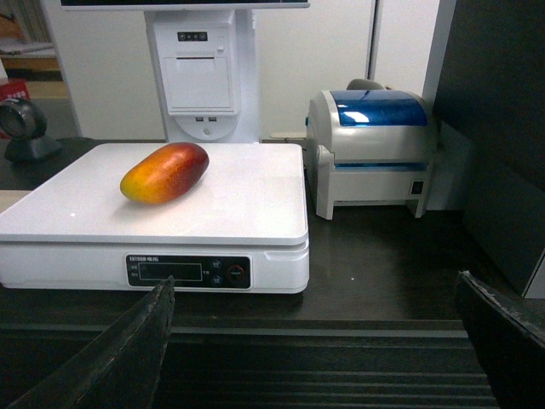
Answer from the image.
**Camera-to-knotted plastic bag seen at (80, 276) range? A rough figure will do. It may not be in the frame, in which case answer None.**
None

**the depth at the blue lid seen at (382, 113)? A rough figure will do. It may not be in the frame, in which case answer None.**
48 cm

